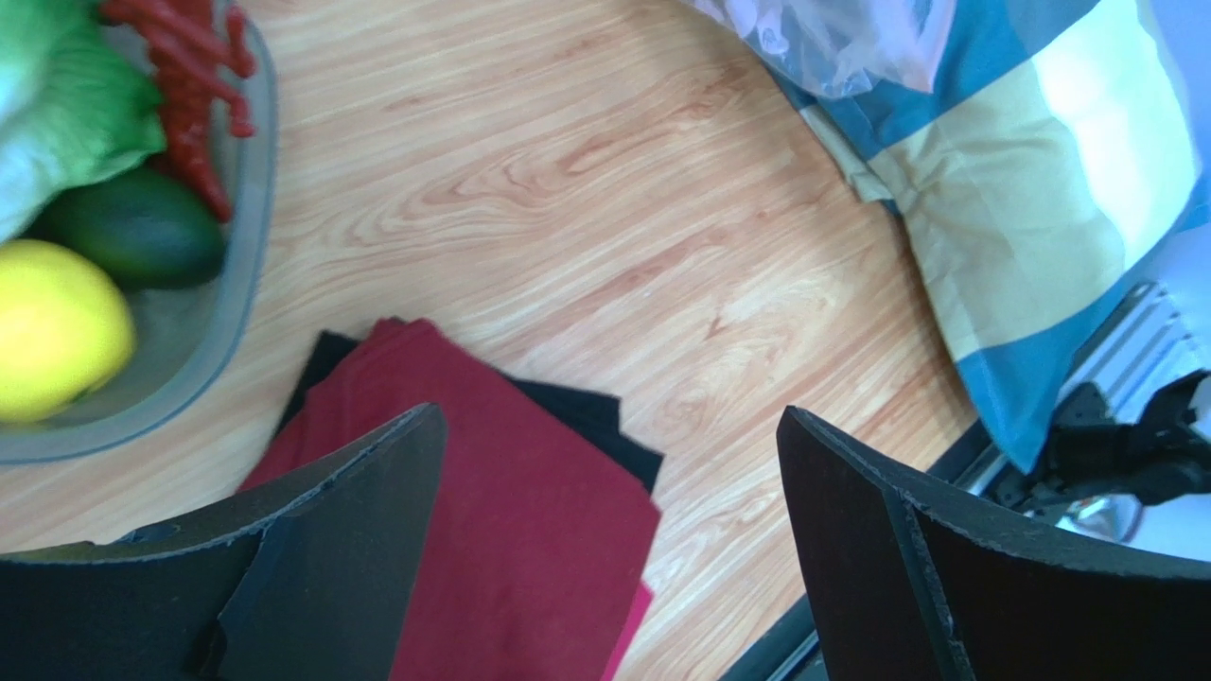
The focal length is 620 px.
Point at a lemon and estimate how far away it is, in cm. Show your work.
Pixel: (50, 333)
Opposite edges: (68, 249), (68, 407)
Size in pixels = 407 - 249 = 158 px
True size ~ 7.1 cm
Depth = focal length * true size / size in pixels = 620 * 7.1 / 158 = 27.9 cm
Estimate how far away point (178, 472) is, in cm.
32.1
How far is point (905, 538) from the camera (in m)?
0.085
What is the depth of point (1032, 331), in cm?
48.7
